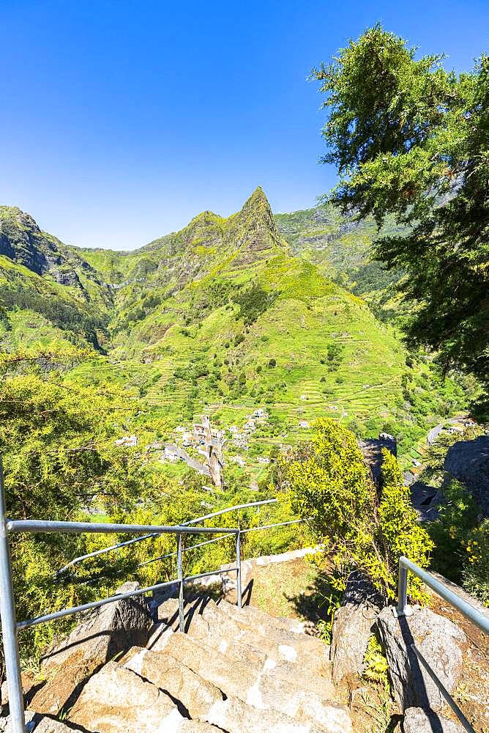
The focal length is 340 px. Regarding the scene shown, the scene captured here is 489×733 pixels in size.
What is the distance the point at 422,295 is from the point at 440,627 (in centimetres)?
530

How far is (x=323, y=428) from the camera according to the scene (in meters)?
4.25

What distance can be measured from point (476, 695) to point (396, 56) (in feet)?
25.7

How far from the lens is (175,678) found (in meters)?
2.36

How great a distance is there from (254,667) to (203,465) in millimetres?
59252

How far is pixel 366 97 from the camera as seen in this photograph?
576 centimetres

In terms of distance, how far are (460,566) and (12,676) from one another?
17.3ft

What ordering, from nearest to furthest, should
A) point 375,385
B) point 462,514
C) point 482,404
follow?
point 462,514 → point 482,404 → point 375,385

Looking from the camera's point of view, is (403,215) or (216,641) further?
(403,215)

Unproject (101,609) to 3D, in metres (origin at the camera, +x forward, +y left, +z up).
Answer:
(3.38, 1.41, -2.40)

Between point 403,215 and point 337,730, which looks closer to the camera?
point 337,730

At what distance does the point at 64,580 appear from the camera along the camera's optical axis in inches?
250

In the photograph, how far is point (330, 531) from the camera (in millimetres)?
3834

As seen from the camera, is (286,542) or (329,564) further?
(286,542)

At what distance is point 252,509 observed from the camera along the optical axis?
12.6 m

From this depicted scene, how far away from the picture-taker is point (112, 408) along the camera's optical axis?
881 centimetres

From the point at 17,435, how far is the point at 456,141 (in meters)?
8.92

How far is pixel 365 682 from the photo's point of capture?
2.83 m

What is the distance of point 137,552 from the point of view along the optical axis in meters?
8.48

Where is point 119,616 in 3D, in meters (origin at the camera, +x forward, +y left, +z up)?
(2.95, 1.08, -2.16)

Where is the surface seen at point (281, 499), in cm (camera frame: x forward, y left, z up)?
(426, -46, -166)

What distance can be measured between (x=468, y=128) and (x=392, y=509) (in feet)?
16.4

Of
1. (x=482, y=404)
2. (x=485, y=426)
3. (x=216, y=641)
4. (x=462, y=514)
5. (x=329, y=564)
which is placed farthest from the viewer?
(x=485, y=426)
